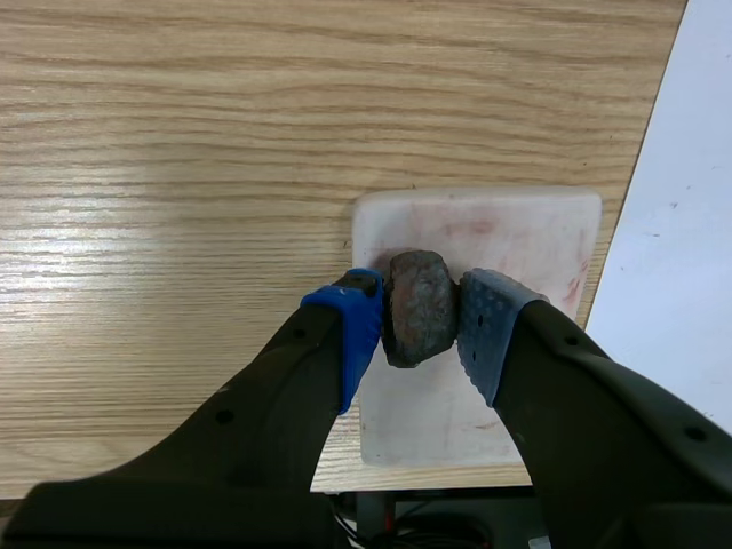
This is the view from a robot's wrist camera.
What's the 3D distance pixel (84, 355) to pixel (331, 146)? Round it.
10 centimetres
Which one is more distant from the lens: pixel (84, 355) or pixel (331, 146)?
pixel (84, 355)
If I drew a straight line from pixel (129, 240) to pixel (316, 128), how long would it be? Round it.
6 centimetres
